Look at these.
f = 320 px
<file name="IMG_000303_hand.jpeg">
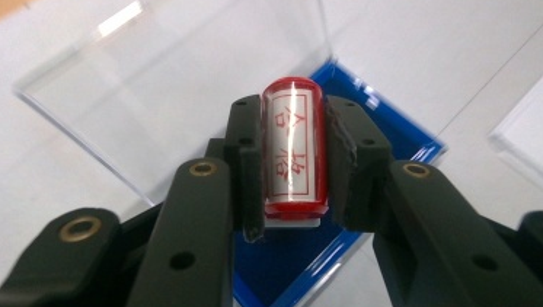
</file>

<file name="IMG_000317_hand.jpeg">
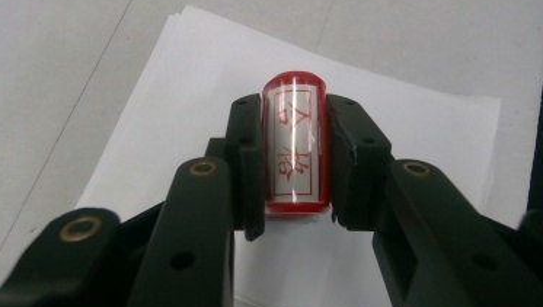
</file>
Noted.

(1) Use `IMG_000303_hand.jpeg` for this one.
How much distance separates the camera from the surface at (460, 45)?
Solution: 0.210 m
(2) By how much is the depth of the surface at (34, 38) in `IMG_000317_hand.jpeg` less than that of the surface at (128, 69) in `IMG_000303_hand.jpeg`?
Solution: 0.079 m
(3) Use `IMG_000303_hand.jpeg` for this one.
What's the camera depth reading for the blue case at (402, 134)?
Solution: 0.174 m
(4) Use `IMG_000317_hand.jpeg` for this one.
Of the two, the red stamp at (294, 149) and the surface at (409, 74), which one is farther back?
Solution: the surface at (409, 74)
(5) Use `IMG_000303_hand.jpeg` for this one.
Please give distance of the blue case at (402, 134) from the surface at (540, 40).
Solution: 0.128 m
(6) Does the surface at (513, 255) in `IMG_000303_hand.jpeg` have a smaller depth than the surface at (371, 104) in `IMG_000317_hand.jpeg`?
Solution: yes
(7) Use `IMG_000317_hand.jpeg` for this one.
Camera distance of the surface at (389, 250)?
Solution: 0.079 m
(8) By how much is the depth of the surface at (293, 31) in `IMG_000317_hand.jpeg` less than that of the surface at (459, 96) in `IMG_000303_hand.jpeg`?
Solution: 0.048 m
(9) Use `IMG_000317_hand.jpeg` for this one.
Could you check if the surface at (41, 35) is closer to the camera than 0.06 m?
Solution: no
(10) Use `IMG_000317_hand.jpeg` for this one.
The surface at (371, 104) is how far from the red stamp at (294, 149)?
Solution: 0.058 m
